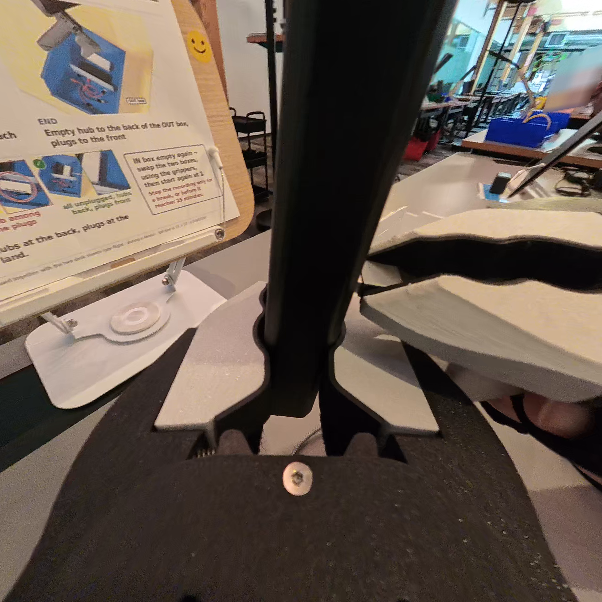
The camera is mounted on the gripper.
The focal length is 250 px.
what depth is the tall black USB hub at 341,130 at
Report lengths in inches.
1.6
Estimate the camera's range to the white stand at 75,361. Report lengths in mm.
306
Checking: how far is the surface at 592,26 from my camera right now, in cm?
415.5
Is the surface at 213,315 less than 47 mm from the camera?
no
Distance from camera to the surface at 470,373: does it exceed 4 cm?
yes
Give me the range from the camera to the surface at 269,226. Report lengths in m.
2.020
